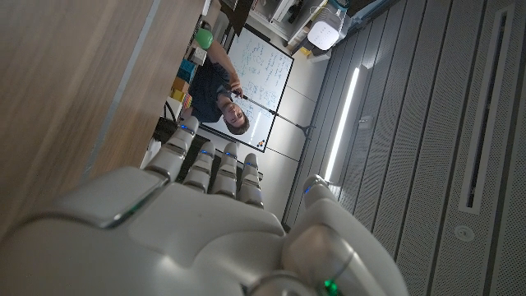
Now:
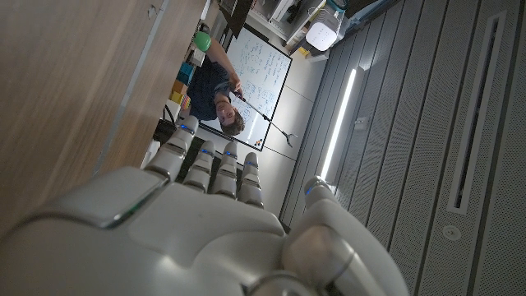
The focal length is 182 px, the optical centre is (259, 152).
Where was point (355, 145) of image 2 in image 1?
[359, 145]
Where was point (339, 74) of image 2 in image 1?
[341, 73]
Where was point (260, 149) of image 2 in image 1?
[262, 150]
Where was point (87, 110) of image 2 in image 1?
[74, 94]
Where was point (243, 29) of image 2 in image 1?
[244, 29]
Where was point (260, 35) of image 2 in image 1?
[262, 36]
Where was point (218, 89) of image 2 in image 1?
[221, 91]
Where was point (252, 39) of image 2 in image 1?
[254, 39]
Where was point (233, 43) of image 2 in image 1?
[235, 44]
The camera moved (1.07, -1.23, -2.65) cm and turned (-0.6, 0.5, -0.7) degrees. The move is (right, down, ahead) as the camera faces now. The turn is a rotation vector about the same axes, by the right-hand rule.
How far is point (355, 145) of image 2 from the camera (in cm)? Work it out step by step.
In image 1: (359, 145)
Lens distortion: small
With the camera's turn undone = (359, 145) rotated by (0.6, -0.5, 0.7) degrees = (357, 144)
Parallax in x = 357 - 355 = 2 px, too small to triangulate
Estimated depth ≈ 184.0 cm
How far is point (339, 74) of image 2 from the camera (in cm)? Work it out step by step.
In image 1: (341, 73)
Lens distortion: small, but non-square pixels can throw off triangulation
Estimated depth ≈ 247.3 cm
